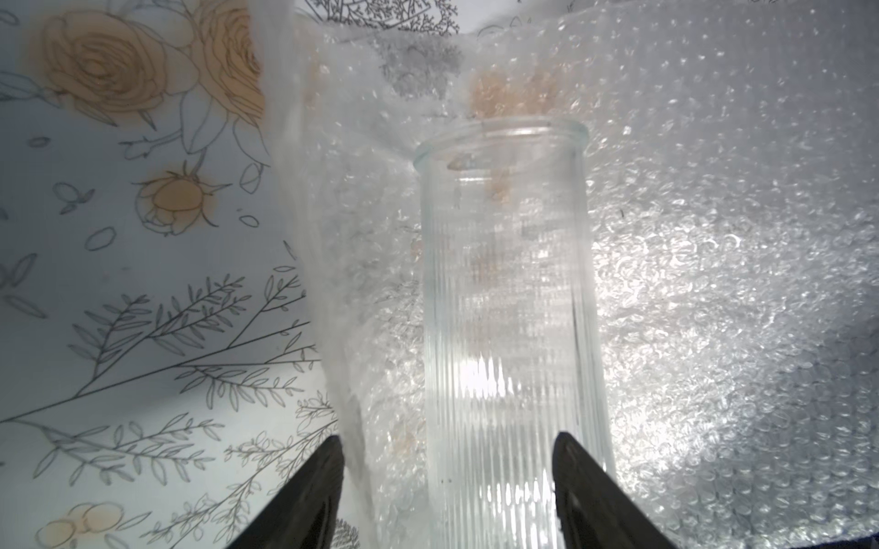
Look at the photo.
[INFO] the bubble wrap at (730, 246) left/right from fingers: 0.148 meters right
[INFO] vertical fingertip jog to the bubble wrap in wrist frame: 0.028 meters up
